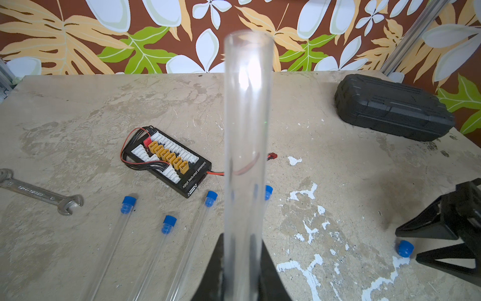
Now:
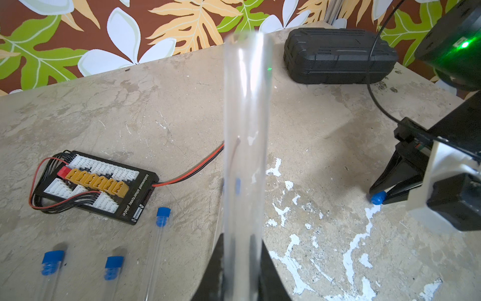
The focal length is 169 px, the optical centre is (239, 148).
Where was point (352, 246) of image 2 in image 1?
[374, 286]
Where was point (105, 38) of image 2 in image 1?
[192, 49]
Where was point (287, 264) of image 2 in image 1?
[307, 278]
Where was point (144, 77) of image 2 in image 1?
[212, 84]
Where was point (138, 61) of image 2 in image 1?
[209, 70]
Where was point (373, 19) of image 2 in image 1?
[434, 81]
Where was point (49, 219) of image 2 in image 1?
[129, 173]
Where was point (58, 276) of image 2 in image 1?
[129, 217]
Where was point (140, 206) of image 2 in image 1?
[195, 185]
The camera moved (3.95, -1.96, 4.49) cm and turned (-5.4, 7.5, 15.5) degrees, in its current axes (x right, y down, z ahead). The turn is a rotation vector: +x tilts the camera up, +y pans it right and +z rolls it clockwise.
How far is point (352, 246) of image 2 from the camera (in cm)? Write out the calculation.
Match in image 1: (374, 286)
Lens distortion: small, but non-square pixels can throw off triangulation
Estimated depth ~ 22.7 cm
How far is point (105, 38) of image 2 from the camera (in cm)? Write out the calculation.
Match in image 1: (192, 49)
Lens distortion: small, but non-square pixels can throw off triangulation
Estimated depth ~ 36.9 cm
